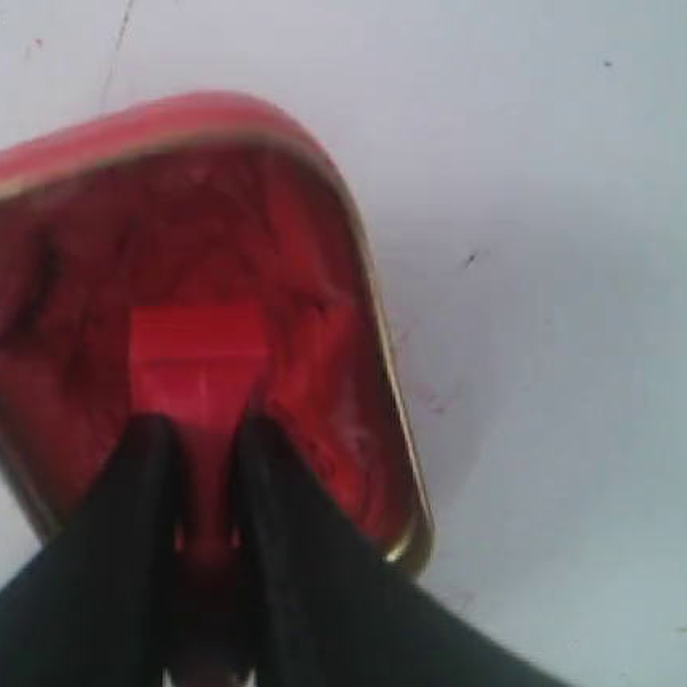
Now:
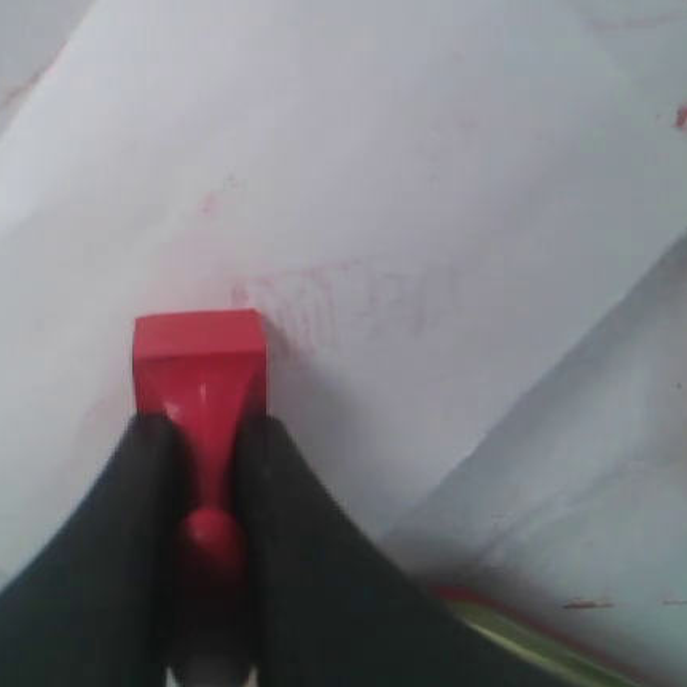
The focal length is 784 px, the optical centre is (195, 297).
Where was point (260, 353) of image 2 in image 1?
moved
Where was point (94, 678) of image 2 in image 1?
on the gripper
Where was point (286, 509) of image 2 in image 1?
on the gripper
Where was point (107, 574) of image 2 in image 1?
on the gripper
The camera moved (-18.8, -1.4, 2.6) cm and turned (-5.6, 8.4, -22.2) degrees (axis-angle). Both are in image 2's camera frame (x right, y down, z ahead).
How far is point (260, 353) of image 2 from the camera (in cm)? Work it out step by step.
Same point in image 1: it moved, so can't triangulate
Estimated depth ≈ 11.3 cm
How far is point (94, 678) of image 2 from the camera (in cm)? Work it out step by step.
Same point in image 1: it moves with the camera, so can't triangulate
Estimated depth ≈ 6.1 cm
